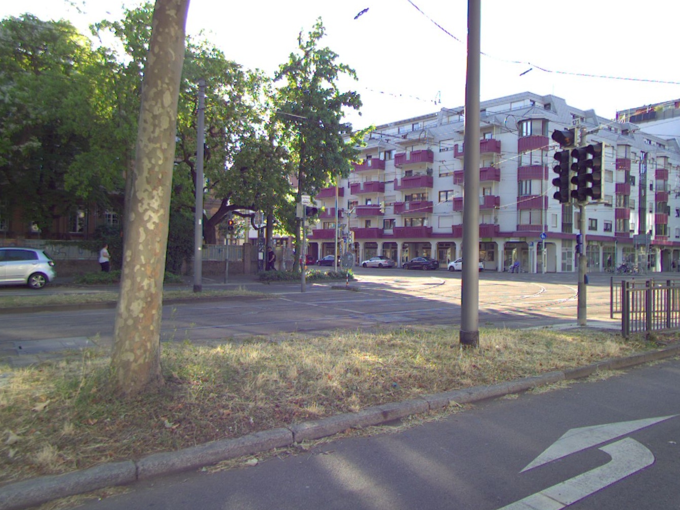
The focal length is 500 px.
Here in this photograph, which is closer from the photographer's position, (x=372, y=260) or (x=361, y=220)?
(x=372, y=260)

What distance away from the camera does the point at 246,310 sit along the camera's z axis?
12.5 metres

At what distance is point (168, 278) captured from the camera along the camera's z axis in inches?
891

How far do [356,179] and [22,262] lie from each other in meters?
50.2

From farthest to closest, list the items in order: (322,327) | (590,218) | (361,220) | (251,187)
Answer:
(361,220) > (590,218) > (251,187) > (322,327)

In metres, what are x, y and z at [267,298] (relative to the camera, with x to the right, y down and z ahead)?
(-2.29, 1.29, 15.56)

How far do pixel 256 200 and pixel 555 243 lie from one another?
3602cm

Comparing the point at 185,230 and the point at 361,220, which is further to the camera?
the point at 361,220

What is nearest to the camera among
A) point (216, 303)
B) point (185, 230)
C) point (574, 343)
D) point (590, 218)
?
point (574, 343)

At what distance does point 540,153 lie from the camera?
4852 centimetres

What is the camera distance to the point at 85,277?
2088cm

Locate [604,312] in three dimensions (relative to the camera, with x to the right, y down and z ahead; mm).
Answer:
(6611, 1382, 12652)

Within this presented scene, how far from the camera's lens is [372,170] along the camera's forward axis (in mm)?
63788

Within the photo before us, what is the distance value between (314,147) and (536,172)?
29168 millimetres

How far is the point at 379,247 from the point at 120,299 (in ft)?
195

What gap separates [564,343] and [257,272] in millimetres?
21126

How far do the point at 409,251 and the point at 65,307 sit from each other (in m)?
54.9

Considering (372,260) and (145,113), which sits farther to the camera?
(372,260)

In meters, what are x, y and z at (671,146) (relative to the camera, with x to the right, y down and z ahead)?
(46.94, -14.77, 71.57)

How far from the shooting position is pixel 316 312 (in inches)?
477

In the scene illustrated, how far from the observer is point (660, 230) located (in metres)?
65.4

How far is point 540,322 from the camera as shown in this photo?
10.0 m

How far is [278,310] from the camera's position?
12.4 m
